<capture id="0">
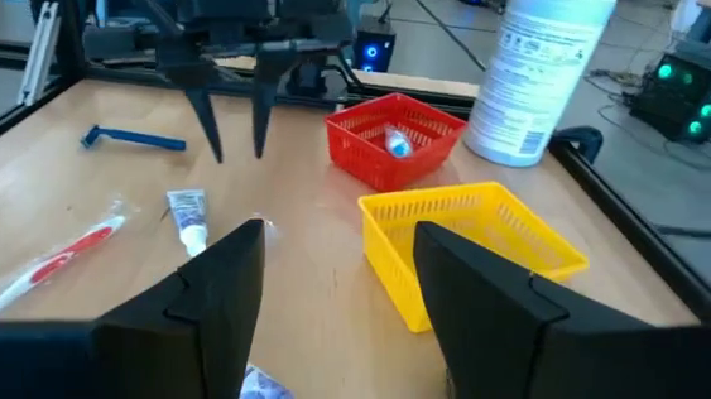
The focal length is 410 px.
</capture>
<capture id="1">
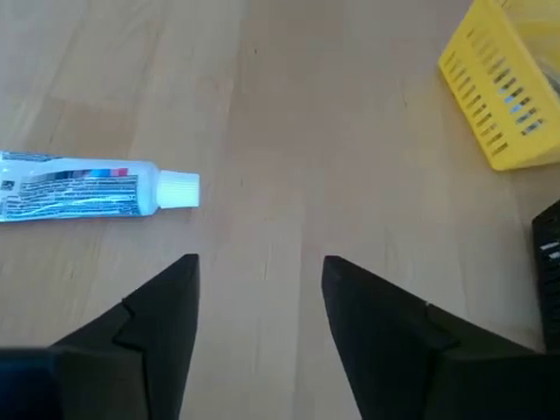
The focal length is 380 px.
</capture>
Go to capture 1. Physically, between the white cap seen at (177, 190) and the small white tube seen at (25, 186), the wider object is the small white tube.
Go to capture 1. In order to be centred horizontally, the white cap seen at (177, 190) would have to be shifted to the right.
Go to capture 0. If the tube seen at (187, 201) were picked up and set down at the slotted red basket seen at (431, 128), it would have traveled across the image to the right.
